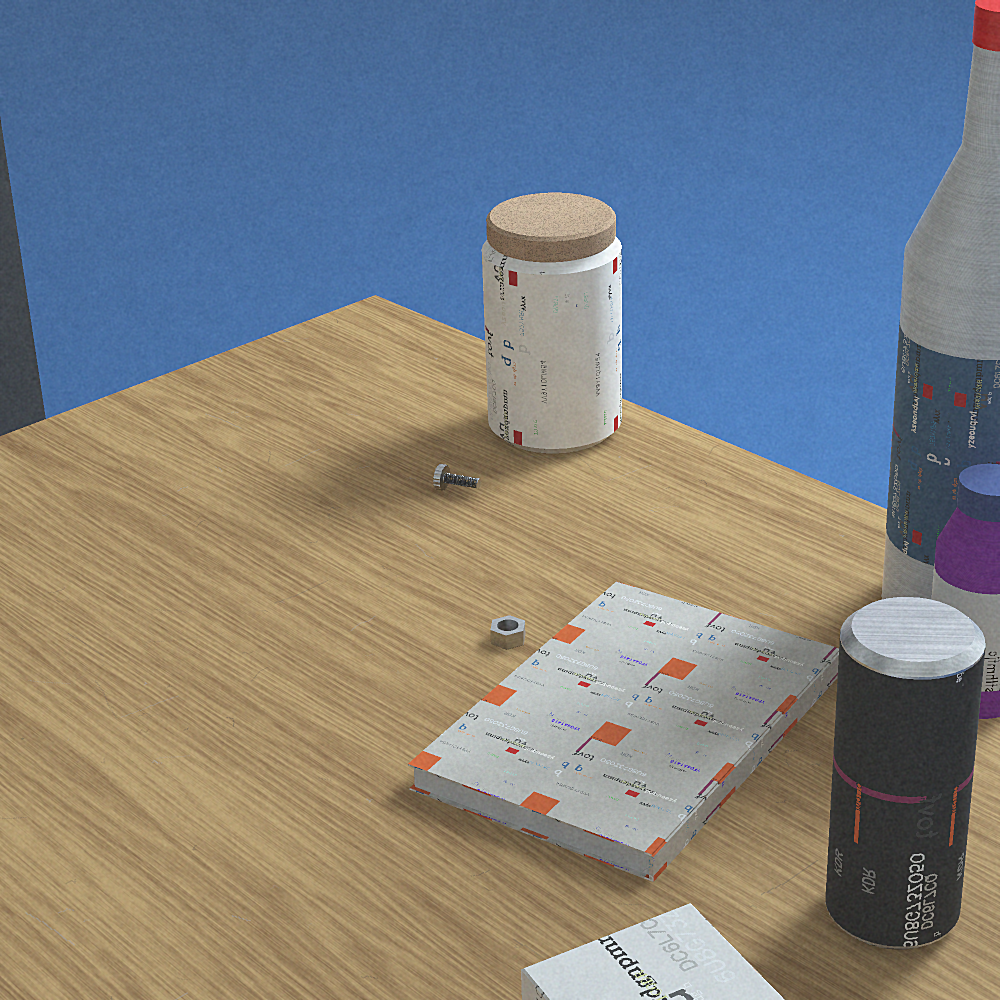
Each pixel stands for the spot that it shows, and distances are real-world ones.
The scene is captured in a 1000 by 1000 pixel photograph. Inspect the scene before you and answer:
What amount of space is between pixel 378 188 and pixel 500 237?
99.18 inches

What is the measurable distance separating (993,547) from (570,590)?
0.770 feet

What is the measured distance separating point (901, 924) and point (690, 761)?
13.4cm

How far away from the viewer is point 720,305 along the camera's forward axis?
3.134 metres

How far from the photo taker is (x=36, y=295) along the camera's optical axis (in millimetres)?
3251

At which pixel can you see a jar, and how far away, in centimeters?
[553, 322], 115.1 centimeters

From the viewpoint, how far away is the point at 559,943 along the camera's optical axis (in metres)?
0.828

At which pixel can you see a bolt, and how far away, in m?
(454,479), 1.155 m

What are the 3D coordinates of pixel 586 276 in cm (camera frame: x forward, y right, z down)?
(114.3, 4.7, -12.2)

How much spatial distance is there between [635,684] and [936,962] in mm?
208

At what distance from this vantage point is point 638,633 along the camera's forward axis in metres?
1.000

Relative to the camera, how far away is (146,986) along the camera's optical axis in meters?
0.813

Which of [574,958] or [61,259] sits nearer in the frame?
[574,958]

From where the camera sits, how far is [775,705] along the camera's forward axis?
94.3 centimetres

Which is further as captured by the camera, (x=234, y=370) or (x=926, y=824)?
(x=234, y=370)

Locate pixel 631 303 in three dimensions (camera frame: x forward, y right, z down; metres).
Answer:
(3.151, 0.198, -0.296)

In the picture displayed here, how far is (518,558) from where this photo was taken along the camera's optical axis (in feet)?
3.588

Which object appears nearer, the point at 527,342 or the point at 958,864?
the point at 958,864

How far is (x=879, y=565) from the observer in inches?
42.36
